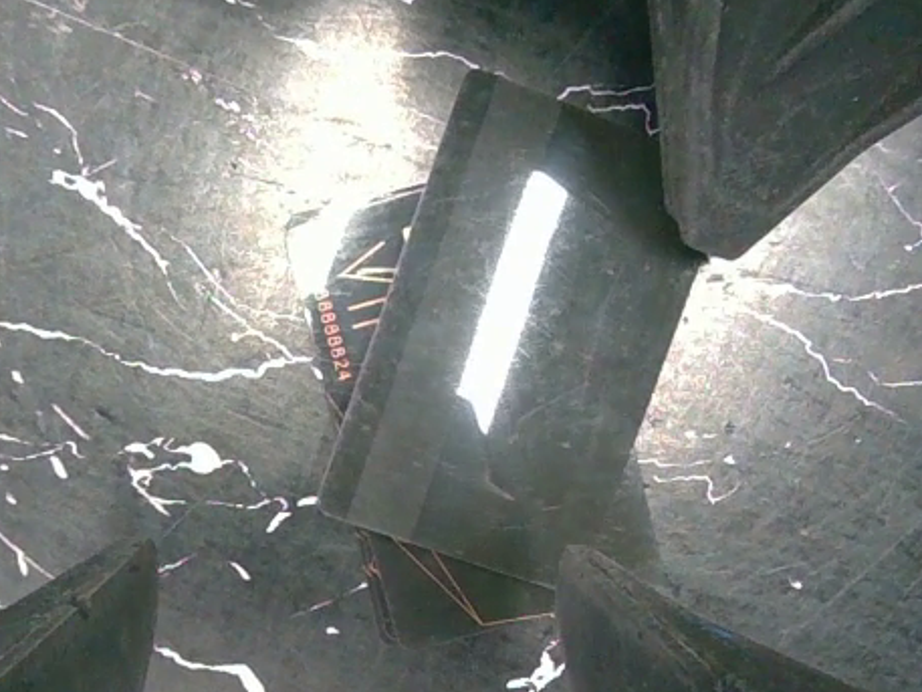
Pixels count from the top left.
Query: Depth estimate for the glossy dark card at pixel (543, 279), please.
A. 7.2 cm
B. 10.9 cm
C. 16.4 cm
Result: C.
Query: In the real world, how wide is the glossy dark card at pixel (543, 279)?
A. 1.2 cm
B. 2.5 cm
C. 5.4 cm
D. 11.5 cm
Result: C.
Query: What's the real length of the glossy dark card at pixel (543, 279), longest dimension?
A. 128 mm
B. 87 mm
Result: B.
